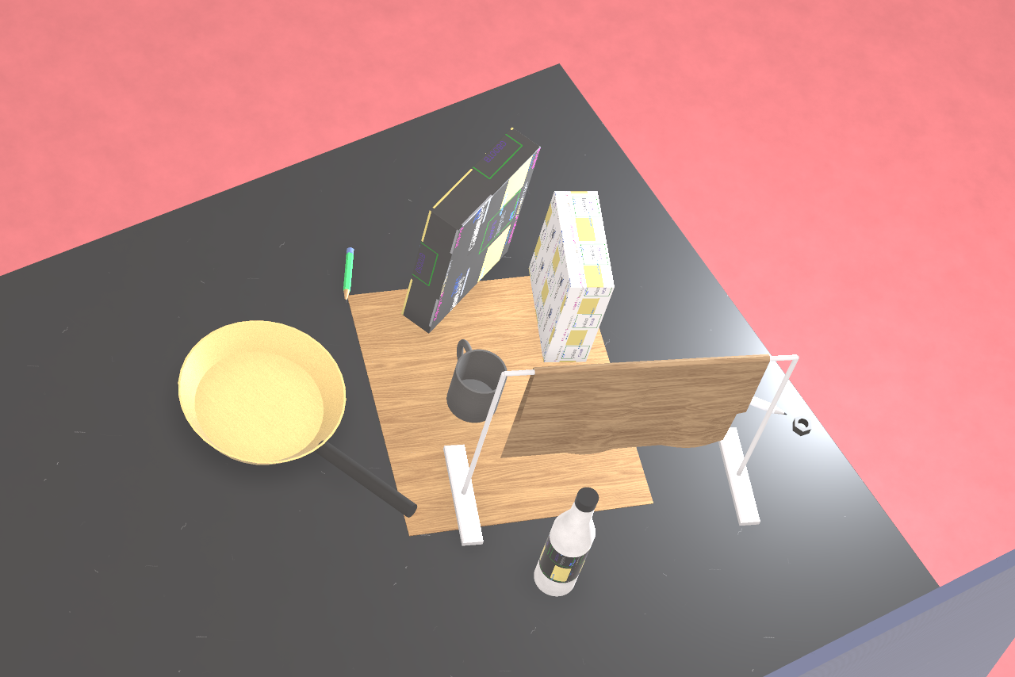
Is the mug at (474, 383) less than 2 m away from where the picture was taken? No.
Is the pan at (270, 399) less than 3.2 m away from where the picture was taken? No.
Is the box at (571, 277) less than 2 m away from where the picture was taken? No.
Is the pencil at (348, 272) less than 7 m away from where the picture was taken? Yes.
